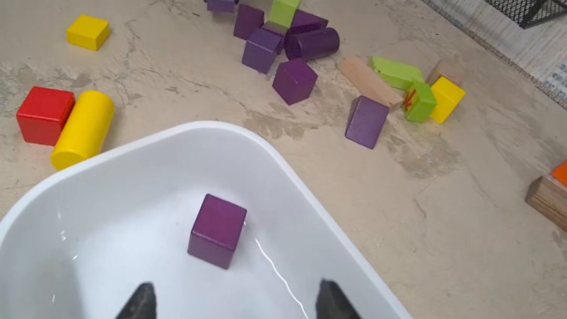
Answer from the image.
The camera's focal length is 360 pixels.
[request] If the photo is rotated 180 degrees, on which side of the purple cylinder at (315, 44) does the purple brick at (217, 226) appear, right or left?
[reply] right
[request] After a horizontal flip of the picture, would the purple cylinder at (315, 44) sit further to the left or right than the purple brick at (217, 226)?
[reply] left
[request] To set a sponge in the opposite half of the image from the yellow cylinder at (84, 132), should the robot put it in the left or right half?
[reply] right
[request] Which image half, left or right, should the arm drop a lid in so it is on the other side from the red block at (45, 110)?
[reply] right
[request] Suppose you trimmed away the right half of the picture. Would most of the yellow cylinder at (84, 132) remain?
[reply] yes
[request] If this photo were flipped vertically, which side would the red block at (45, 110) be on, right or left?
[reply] left
